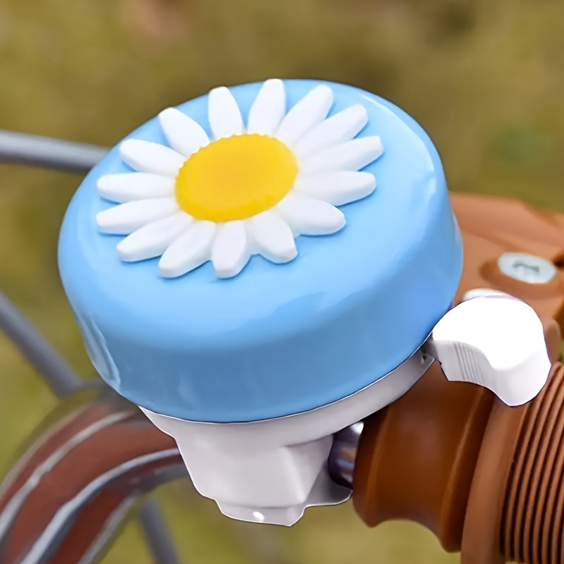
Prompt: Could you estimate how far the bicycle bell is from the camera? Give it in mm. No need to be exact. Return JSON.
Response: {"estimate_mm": 150}

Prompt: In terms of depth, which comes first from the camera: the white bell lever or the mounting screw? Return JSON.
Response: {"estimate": "white bell lever"}

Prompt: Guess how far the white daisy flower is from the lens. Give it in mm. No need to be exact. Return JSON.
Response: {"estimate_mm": 160}

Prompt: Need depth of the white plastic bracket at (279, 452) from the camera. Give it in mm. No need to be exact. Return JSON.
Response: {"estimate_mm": 162}

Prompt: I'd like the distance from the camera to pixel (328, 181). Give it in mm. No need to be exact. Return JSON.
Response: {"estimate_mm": 159}

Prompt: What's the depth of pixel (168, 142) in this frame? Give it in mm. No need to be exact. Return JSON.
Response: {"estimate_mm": 177}

